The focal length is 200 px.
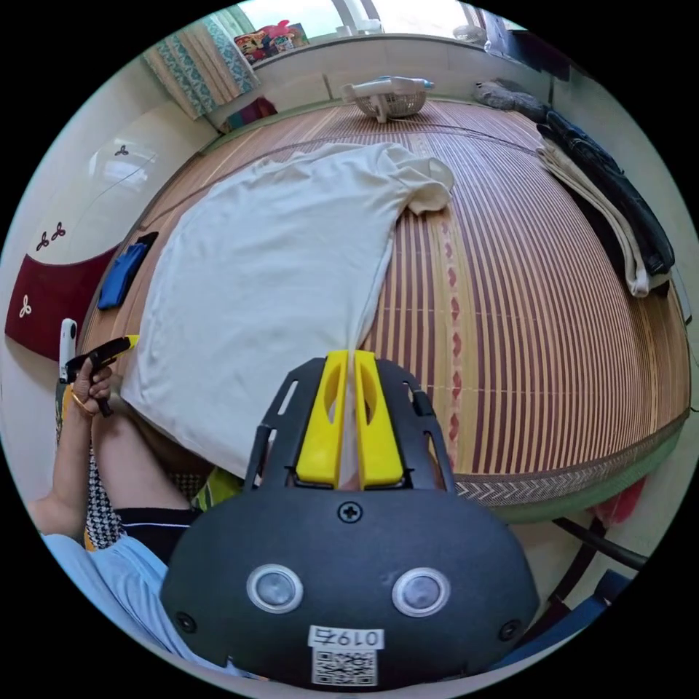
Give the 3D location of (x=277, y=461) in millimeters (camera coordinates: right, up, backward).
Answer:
(-25, -36, -61)

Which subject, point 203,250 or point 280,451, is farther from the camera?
point 203,250

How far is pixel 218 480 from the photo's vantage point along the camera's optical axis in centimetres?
35.4

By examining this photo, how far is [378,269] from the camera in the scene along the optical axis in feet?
0.752

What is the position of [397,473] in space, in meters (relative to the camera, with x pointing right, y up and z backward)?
(0.015, -0.038, -0.059)

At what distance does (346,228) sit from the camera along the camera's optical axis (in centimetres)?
24.7

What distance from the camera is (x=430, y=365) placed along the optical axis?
0.625ft

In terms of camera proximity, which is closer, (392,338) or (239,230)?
(392,338)

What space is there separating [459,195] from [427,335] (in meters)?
0.245

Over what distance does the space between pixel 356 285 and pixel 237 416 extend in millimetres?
213

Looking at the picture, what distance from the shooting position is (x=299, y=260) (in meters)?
0.248

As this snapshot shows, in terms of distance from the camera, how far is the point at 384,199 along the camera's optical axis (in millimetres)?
246

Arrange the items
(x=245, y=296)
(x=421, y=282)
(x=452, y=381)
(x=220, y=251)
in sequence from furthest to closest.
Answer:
1. (x=220, y=251)
2. (x=245, y=296)
3. (x=421, y=282)
4. (x=452, y=381)

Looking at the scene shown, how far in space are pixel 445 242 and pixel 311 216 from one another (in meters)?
0.199

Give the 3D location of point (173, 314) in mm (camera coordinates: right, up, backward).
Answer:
(-342, 76, -298)

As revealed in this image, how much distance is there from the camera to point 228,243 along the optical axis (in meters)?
0.300

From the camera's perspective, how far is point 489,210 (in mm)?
215

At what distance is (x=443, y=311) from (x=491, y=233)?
0.146m

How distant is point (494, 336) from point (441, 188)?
0.223 m

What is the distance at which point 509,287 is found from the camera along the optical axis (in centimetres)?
18.5

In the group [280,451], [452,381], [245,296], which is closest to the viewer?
[280,451]

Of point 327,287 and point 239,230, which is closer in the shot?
point 327,287

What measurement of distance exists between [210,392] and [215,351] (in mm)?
58
